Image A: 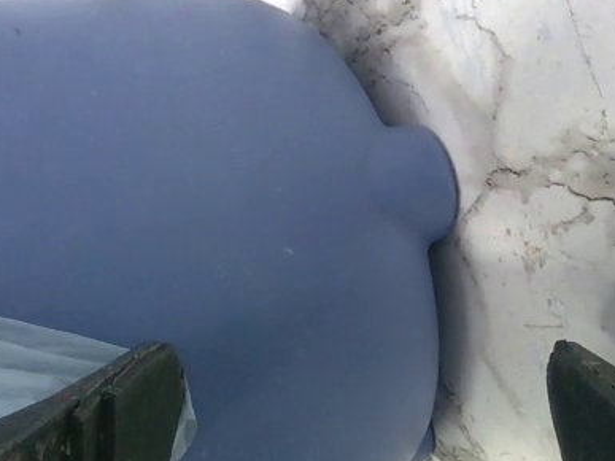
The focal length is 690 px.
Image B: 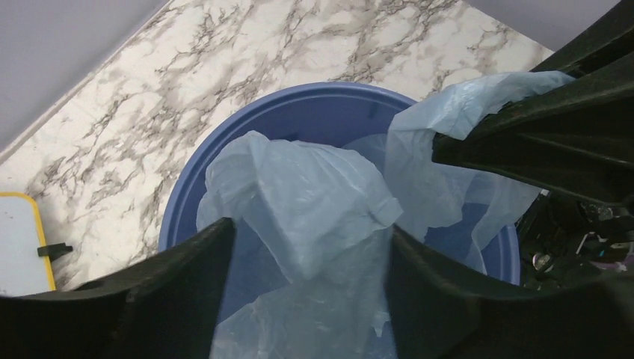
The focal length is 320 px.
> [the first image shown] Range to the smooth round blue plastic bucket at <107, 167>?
16.5 cm
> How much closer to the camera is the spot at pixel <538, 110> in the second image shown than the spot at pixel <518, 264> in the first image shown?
5.8 cm
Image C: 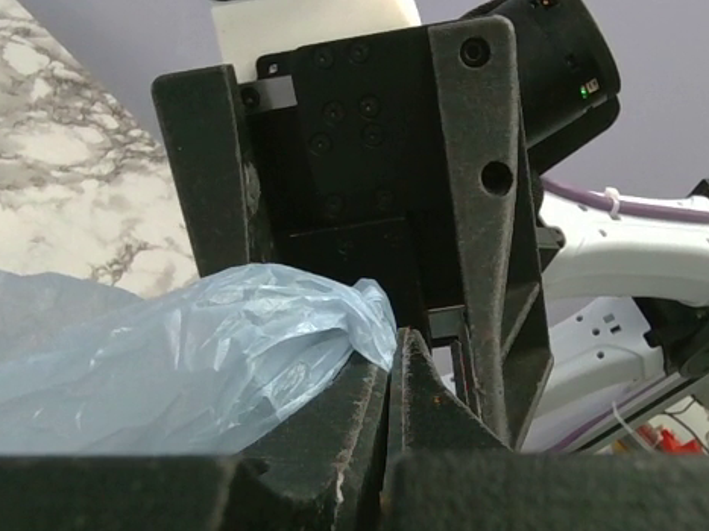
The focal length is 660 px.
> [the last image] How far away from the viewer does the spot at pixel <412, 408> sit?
9.6 cm
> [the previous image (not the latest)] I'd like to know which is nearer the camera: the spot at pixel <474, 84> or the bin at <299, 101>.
the spot at pixel <474, 84>
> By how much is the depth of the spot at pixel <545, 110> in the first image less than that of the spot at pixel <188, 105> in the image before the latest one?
39.6 cm
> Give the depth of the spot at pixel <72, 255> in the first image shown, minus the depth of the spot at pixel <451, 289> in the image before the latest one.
8.7 cm
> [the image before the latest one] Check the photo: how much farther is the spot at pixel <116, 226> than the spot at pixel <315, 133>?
18.1 cm
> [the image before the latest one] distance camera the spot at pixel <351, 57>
57.7 cm
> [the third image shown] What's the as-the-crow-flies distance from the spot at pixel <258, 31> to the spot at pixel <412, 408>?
13.2 cm
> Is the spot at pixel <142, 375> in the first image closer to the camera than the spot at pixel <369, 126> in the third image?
yes
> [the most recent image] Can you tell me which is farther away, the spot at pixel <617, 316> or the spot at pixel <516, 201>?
the spot at pixel <617, 316>
